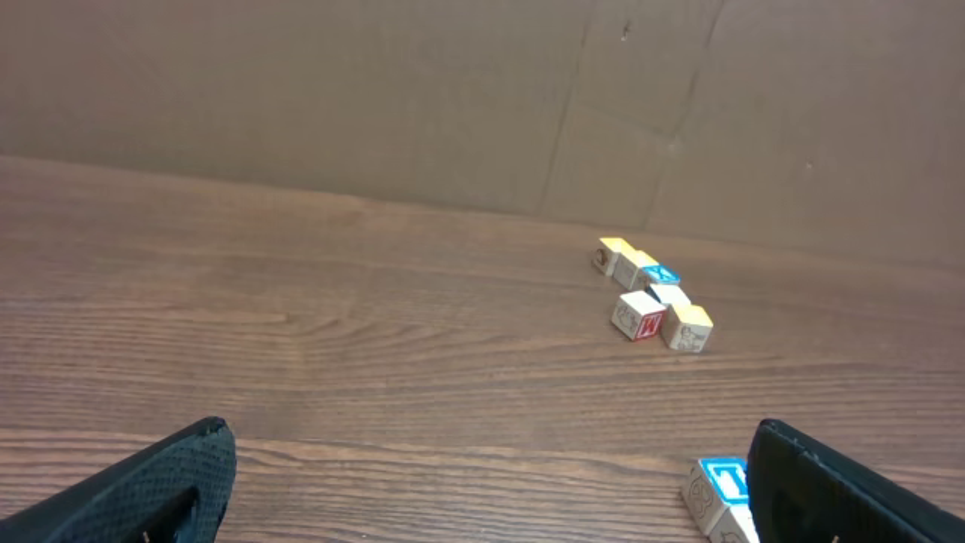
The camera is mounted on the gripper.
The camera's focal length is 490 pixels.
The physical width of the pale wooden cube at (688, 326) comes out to 3.7 cm.
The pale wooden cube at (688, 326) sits 41.7 cm from the camera.
